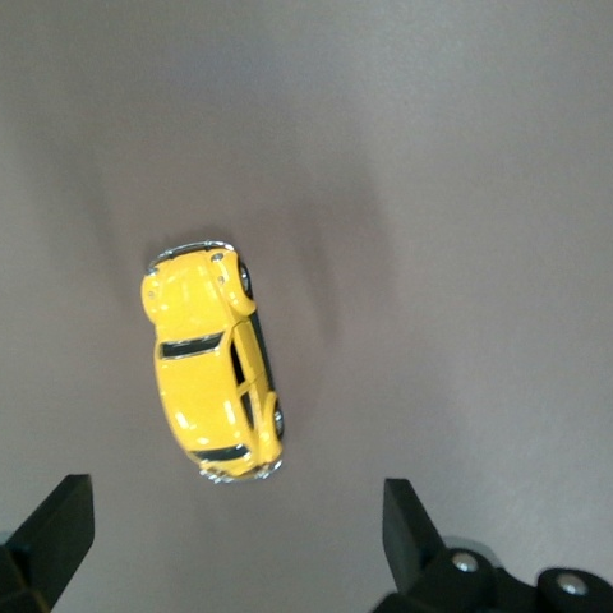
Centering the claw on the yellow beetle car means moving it 1.4 cm left and 2.7 cm up.
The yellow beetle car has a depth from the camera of 20.4 cm.
